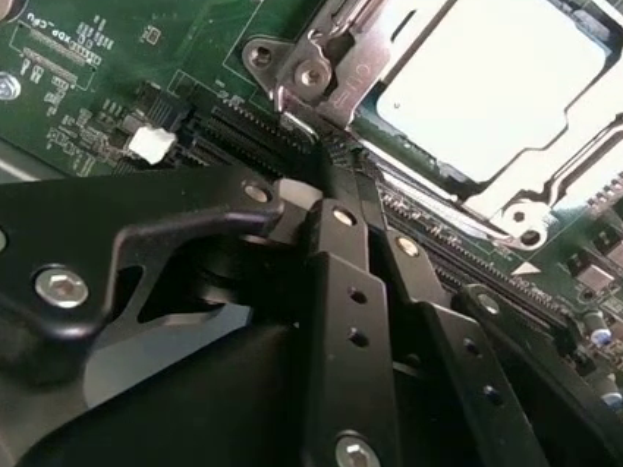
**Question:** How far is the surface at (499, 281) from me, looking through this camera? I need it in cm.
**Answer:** The depth is 17.9 centimetres.

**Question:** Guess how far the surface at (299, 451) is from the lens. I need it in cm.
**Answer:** Roughly 6.2 centimetres.

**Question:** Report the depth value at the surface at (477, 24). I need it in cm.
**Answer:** About 12.9 centimetres from the camera.

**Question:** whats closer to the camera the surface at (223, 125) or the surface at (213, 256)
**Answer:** Looks like the surface at (213, 256).

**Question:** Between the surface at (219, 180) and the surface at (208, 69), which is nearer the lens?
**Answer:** The surface at (219, 180) is the nearer one.

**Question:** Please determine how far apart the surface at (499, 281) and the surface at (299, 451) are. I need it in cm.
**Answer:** Approximately 13.0 centimetres.

